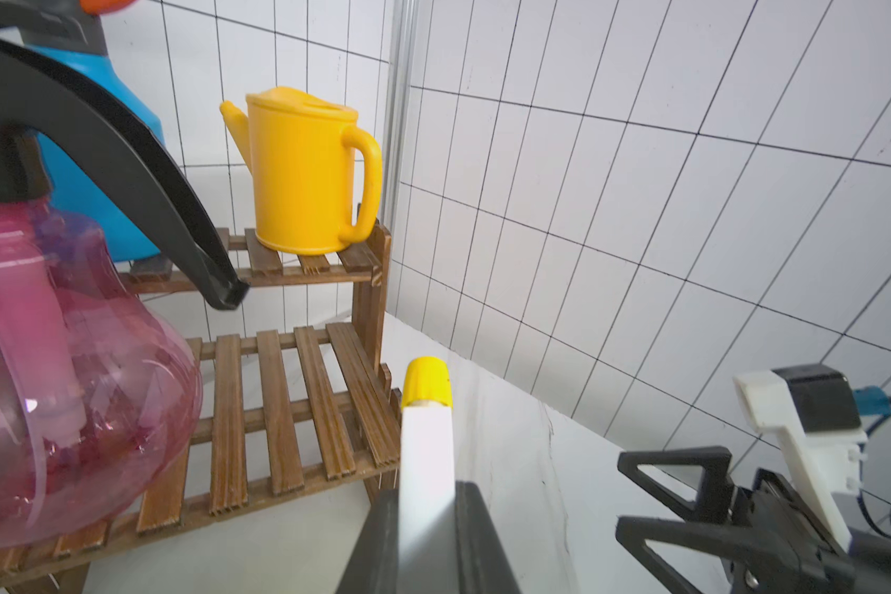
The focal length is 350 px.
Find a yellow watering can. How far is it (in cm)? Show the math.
Location: (306, 174)
Endpoints: (253, 184), (380, 148)
Span in the image = √((380 − 253)² + (184 − 148)²) = 132 px
Actual span ≈ 11.4 cm
Depth = focal length × actual span ÷ span in the image = 350 × 11.4 ÷ 132 = 30.2 cm
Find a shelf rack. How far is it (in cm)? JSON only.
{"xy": [273, 392], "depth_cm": 33.3}
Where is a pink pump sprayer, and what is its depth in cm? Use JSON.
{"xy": [26, 392], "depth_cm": 16.4}
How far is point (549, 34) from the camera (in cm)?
49.0
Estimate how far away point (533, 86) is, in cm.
52.3
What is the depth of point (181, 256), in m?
0.179
